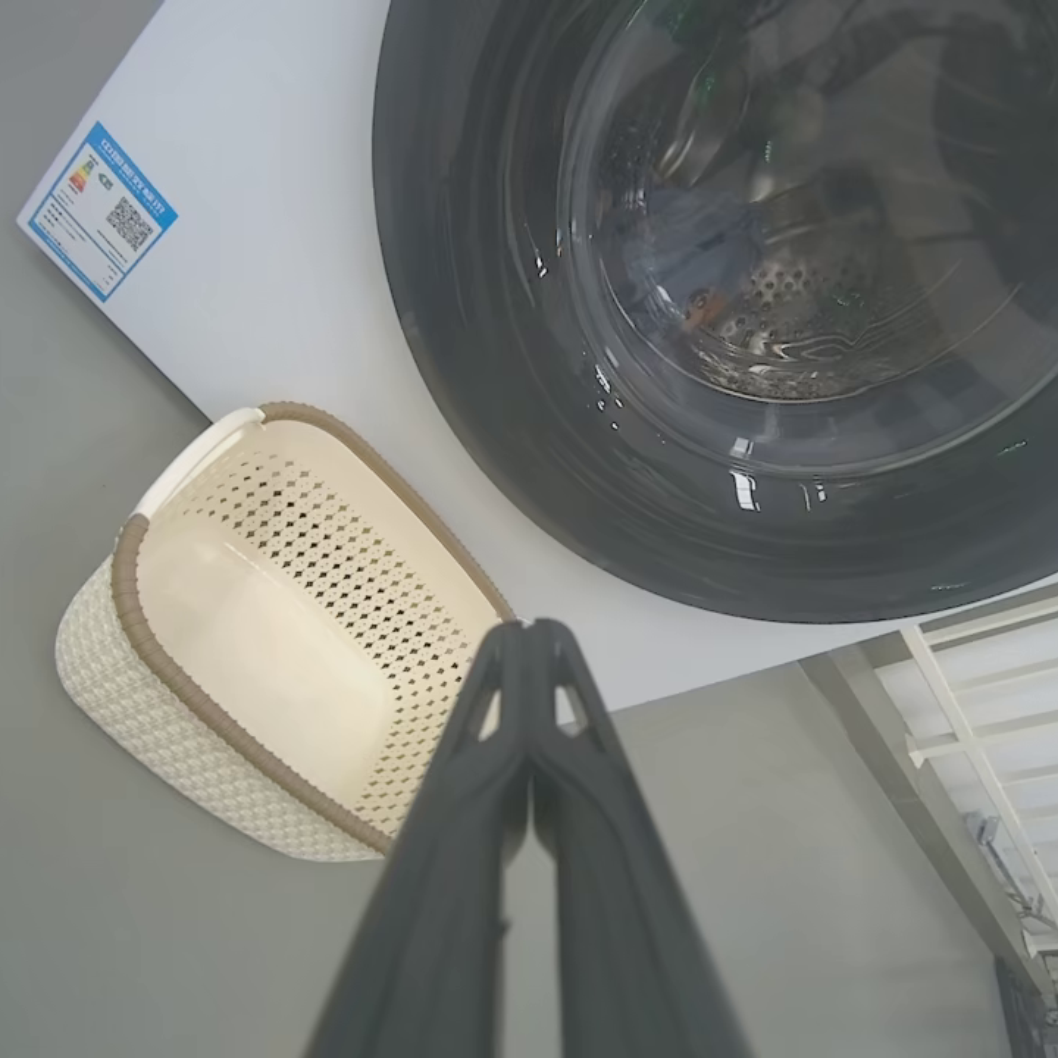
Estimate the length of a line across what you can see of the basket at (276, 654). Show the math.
Real size ≈ 23.6 cm
Edges: (184, 792), (397, 477)
Apparent size = sqrt((397 - 184)^2 + (792 - 477)^2) = 380 px
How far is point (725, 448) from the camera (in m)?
0.450
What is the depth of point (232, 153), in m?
0.411
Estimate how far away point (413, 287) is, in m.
0.401
